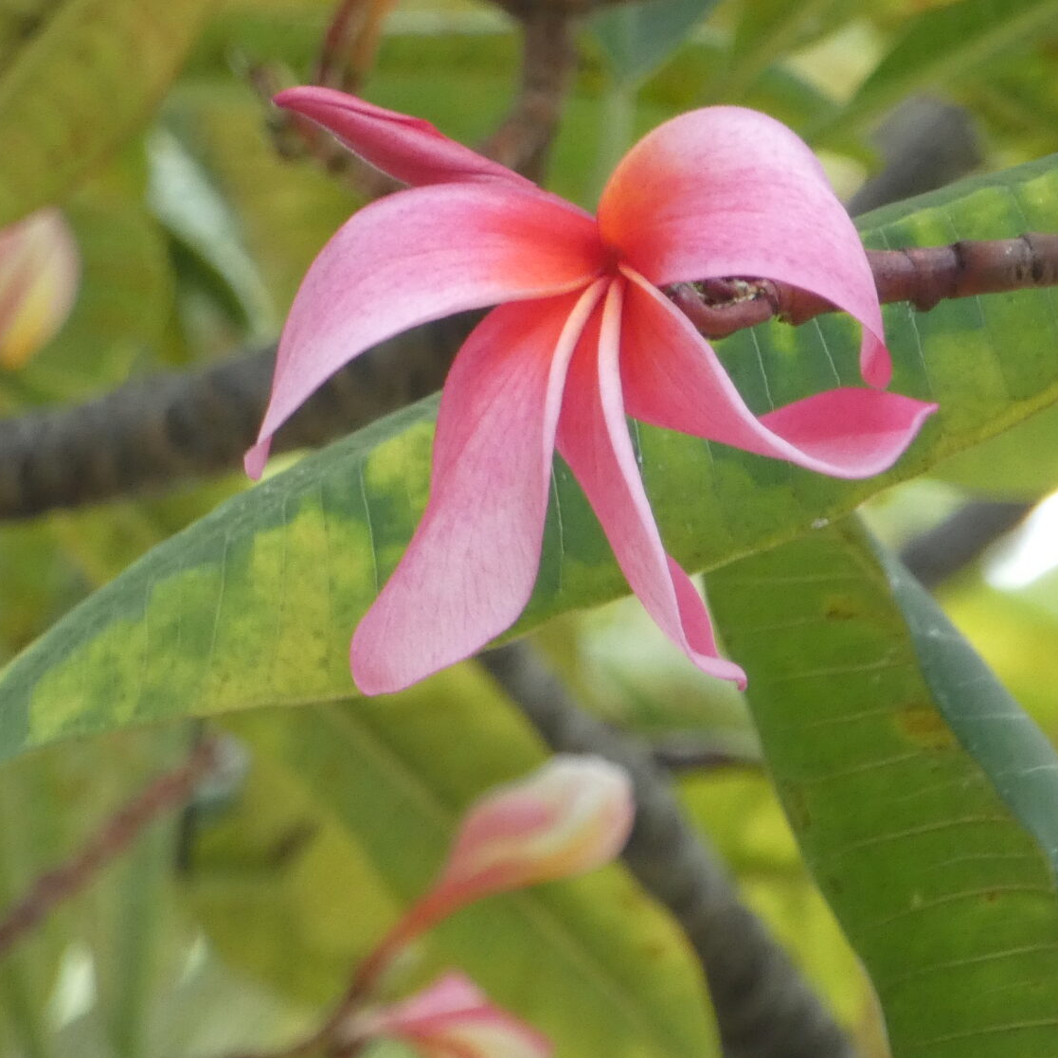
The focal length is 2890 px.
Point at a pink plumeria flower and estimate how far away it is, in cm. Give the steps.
Location: (574, 354)
Edges: (254, 475), (846, 214)
Apparent size = sqrt((846 - 254)^2 + (475 - 214)^2) = 647 px
Actual size ≈ 6.9 cm
Depth = focal length * actual size / apparent size = 2890 * 6.9 / 647 = 30.8 cm
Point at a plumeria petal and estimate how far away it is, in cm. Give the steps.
Location: (479, 497)
Edges: (406, 687), (552, 298)
Apparent size = sqrt((552 - 406)^2 + (687 - 298)^2) = 415 px
Actual size ≈ 4.4 cm
Depth = focal length * actual size / apparent size = 2890 * 4.4 / 415 = 30.6 cm
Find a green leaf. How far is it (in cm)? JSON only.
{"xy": [714, 510], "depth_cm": 38.3}
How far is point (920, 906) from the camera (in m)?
0.44
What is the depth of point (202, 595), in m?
0.38
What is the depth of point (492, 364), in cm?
31.4
